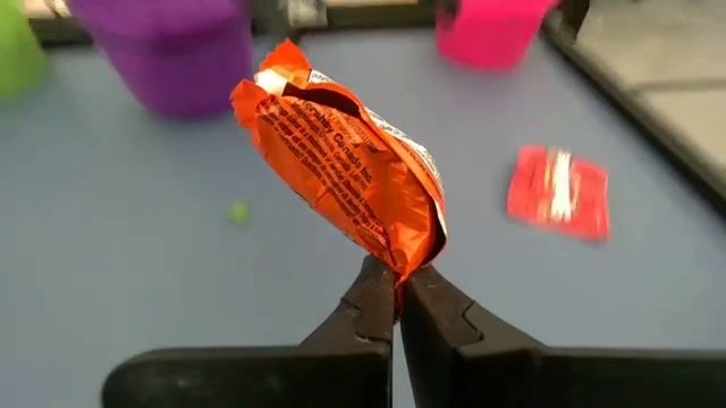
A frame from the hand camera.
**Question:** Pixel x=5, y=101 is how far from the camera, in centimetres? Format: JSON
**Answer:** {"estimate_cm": 36.9}

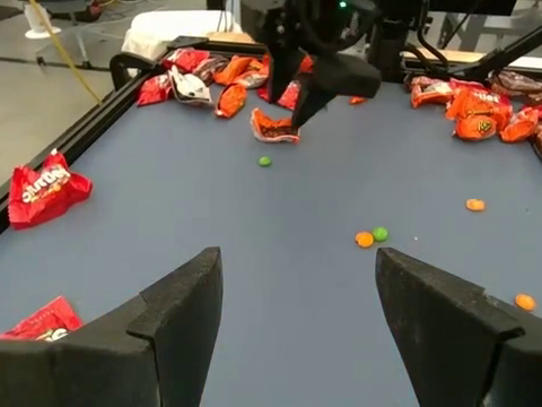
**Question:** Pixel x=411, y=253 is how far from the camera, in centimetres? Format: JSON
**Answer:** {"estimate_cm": 33.2}

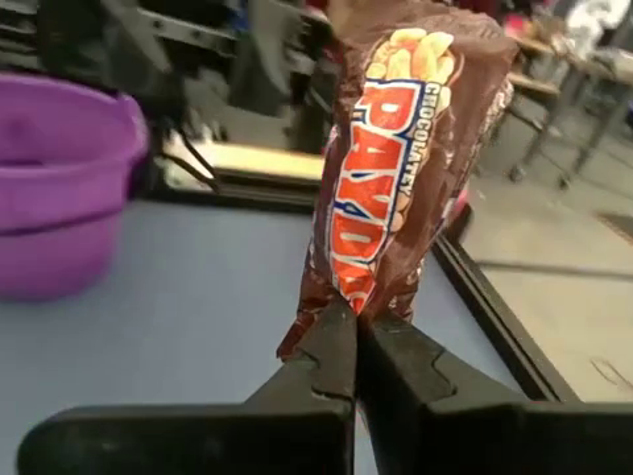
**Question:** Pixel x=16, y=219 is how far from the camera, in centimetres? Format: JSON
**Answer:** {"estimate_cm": 26.6}

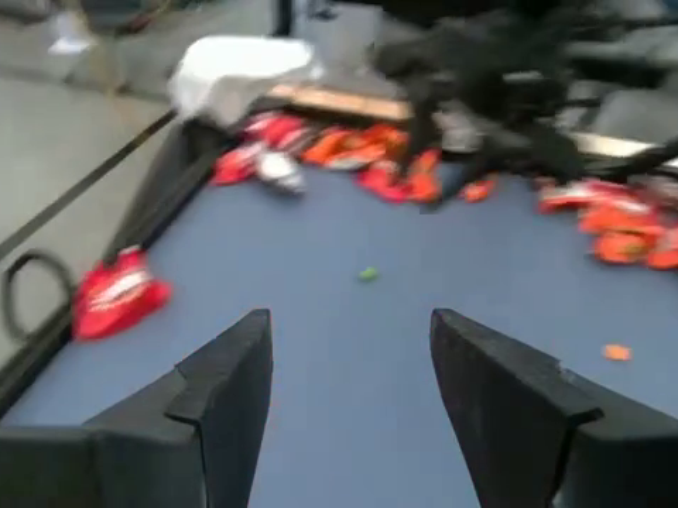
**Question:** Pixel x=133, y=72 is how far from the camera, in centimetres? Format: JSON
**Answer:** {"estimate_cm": 294.3}

